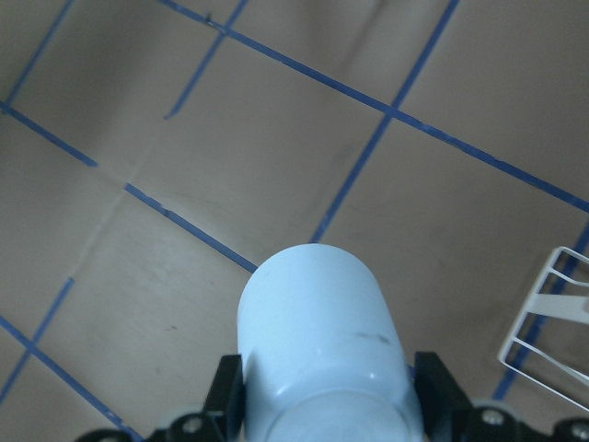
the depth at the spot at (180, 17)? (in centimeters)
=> About 57.6 cm from the camera.
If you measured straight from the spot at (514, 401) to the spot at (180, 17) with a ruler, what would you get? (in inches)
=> That's roughly 23.8 in.
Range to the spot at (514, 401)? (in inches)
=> 16.5 in or so.
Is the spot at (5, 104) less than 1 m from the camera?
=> yep
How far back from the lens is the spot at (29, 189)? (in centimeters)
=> About 58.2 cm.
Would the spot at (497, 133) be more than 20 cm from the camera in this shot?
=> yep
